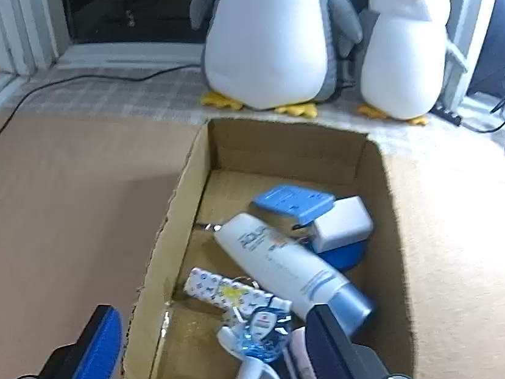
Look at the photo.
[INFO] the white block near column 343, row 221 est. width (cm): 3.4
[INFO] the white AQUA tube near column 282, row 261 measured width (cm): 4.3
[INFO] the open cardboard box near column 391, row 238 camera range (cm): 25.6
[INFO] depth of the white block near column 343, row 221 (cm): 28.4
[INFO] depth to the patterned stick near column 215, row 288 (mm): 274
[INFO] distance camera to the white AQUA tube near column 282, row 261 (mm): 275
